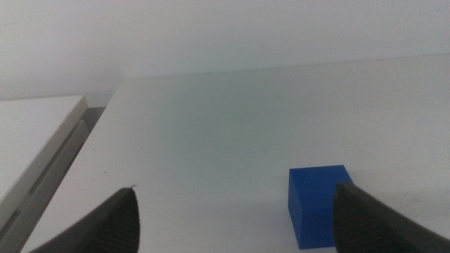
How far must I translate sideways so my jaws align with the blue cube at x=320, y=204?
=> 7.2 cm to the right
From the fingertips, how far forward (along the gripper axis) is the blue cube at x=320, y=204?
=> 11.4 cm
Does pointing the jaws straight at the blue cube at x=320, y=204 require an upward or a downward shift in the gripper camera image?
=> Down
